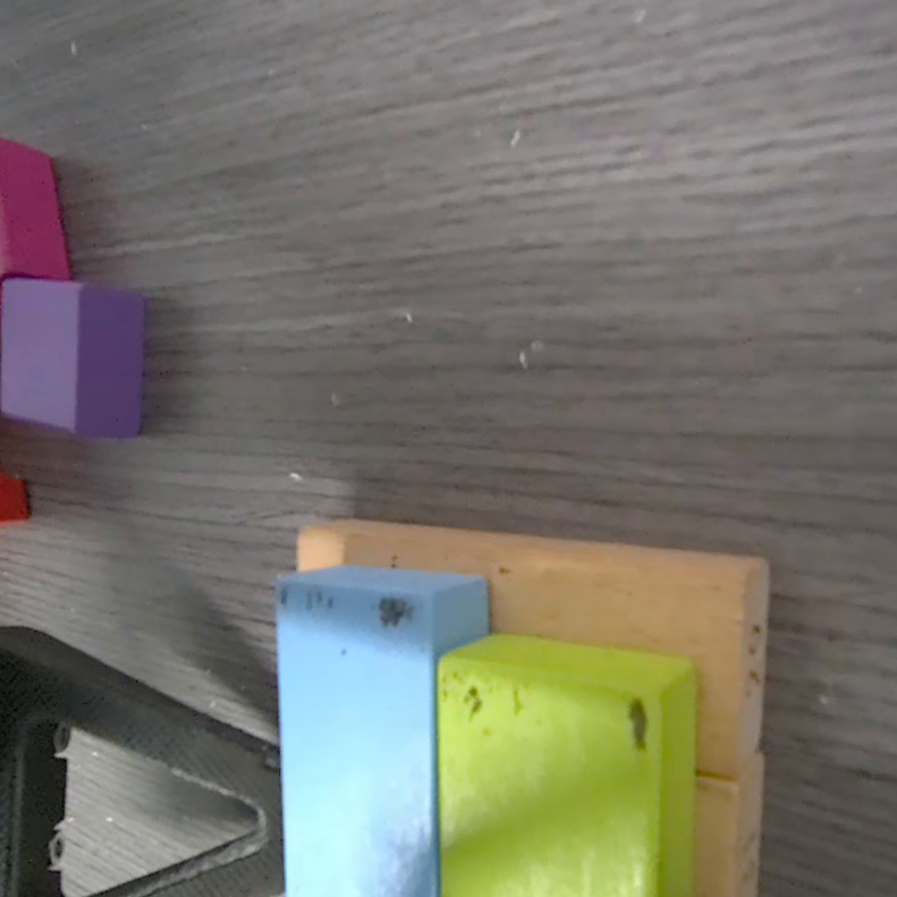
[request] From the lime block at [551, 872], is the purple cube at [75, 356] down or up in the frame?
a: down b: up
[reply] b
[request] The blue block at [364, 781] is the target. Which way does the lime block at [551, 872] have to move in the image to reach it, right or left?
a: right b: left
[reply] b
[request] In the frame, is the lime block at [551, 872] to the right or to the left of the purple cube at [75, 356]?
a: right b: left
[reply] a
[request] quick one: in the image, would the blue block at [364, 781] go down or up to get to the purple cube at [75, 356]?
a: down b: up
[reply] b
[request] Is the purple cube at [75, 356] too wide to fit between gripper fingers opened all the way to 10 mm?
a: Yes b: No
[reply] a
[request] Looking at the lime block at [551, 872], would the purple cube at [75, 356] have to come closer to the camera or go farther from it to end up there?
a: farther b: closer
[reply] b
